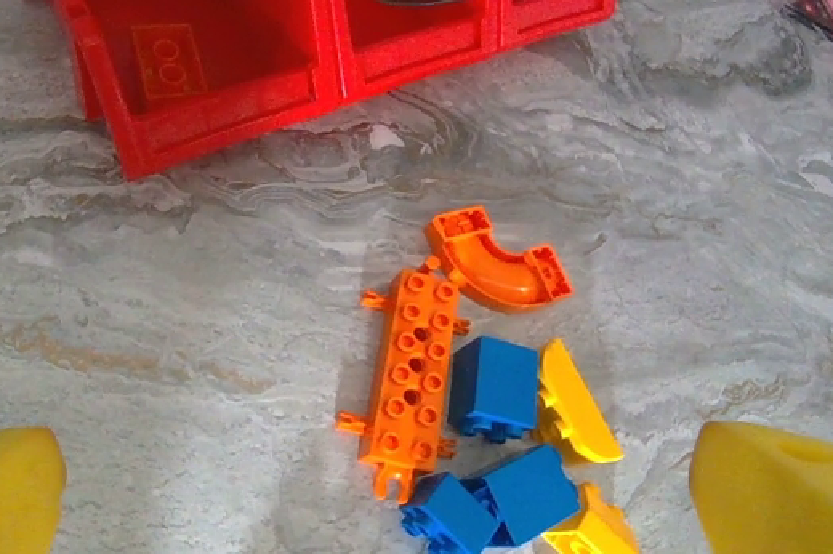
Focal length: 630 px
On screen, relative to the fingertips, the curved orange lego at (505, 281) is higher.
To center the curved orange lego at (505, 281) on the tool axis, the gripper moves 2.9 inches to the right and 4.2 inches down.
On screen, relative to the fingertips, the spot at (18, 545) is lower.
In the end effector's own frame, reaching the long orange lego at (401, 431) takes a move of 0.5 inches to the right, 5.4 inches down and 5.9 inches forward.
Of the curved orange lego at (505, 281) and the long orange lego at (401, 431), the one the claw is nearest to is the long orange lego.
